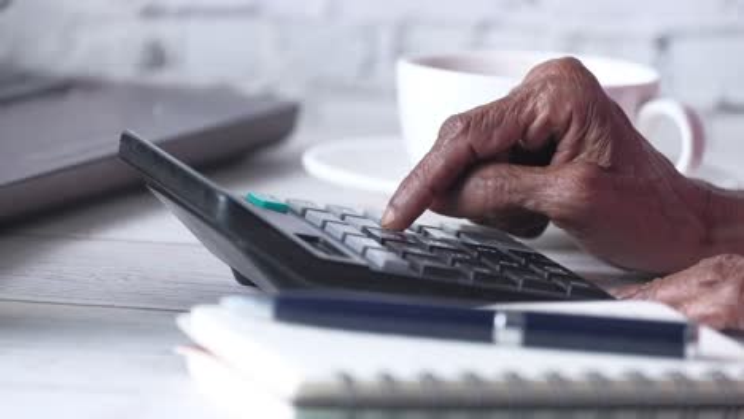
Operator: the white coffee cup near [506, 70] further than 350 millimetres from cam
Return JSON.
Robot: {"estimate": true}
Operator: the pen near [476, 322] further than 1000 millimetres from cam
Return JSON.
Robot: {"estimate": false}
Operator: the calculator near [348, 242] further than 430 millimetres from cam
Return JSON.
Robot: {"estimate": true}
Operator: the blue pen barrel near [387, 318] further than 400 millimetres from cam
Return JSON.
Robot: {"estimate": true}
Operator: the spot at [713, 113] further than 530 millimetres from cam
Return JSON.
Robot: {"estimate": true}
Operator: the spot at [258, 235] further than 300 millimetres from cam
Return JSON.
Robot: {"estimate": true}
